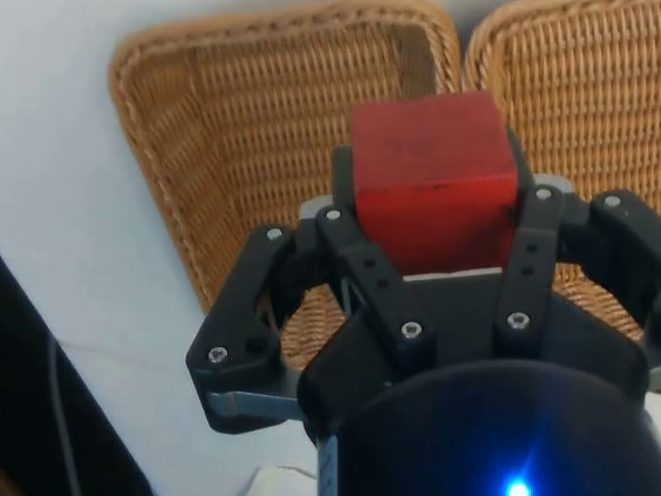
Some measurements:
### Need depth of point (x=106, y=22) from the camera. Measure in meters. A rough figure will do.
0.45 meters

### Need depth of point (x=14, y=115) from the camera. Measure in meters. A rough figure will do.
0.50 meters

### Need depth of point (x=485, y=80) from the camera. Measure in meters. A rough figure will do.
0.40 meters

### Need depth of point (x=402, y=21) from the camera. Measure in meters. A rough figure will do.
0.38 meters

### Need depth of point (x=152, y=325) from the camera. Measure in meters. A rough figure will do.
0.64 meters

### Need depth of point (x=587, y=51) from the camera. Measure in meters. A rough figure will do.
0.44 meters

